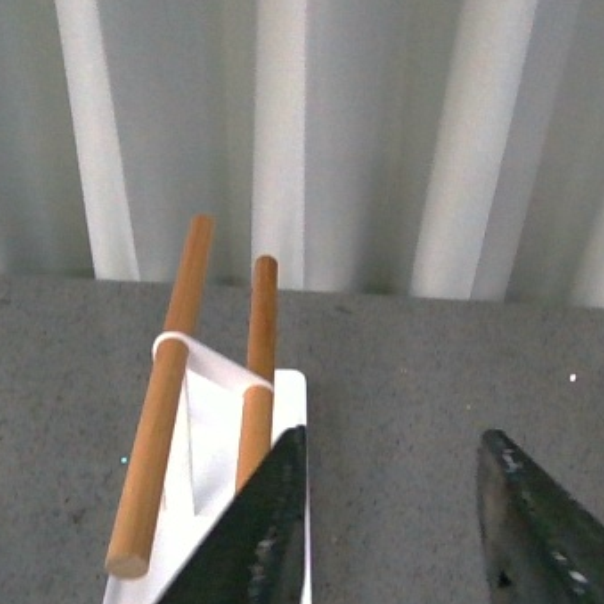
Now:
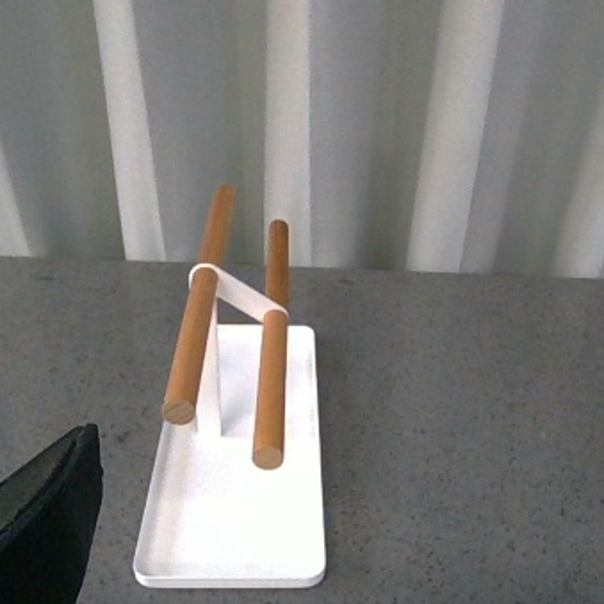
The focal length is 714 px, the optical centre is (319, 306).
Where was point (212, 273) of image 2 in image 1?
[181, 344]
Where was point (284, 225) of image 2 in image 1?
[272, 261]
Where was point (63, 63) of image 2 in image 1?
[20, 55]
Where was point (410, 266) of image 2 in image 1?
[415, 291]
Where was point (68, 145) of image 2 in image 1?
[28, 148]
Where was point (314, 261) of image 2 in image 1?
[307, 283]
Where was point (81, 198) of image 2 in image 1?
[44, 207]
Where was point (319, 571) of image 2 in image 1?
out of view
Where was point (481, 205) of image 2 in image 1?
[498, 228]
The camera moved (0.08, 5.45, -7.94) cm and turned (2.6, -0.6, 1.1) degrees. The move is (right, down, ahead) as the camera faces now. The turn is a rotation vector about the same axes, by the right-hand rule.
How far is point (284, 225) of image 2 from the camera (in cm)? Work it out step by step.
Same point in image 1: (272, 261)
Lens distortion: small
With the camera's turn undone = (272, 261) rotated by (-2.6, 0.6, -1.1) degrees = (279, 294)
Shift in y = 294 - 225 = 69 px
Pixels from centre = 294 - 306 = -12 px
Depth = (focal length * move down - pixels from centre * move ahead) / shift = (714 * 5.45 - (-12) * (-7.94)) / 69 = (3891.3 - 95.28) / 69 = 3796.02 / 69 = 55.0 cm
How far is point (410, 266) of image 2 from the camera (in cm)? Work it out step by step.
Same point in image 1: (415, 291)
Lens distortion: small
With the camera's turn undone = (415, 291) rotated by (-2.6, 0.6, -1.1) degrees = (423, 321)
Shift in y = 321 - 266 = 55 px
Pixels from centre = 321 - 306 = 15 px
Depth = (focal length * move down - pixels from centre * move ahead) / shift = (714 * 5.45 - 15 * (-7.94)) / 55 = (3891.3 - (-119.1)) / 55 = 4010.4 / 55 = 72.9 cm
